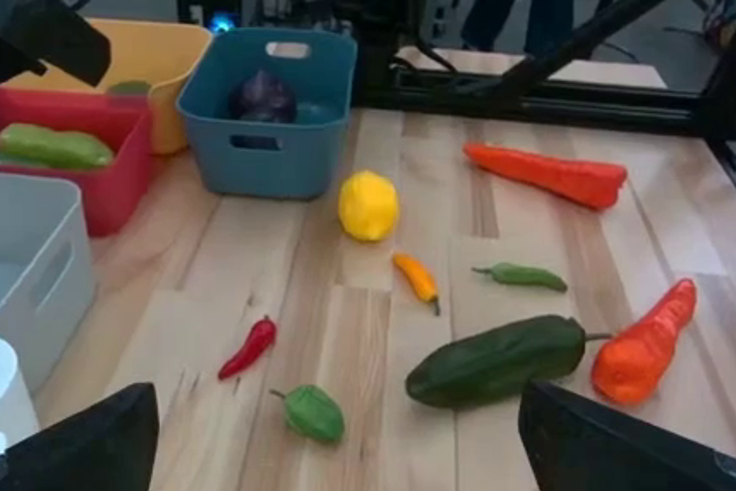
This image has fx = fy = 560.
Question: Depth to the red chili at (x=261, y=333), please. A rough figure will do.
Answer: 38 cm.

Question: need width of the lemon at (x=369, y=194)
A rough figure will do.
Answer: It measures about 5 cm.

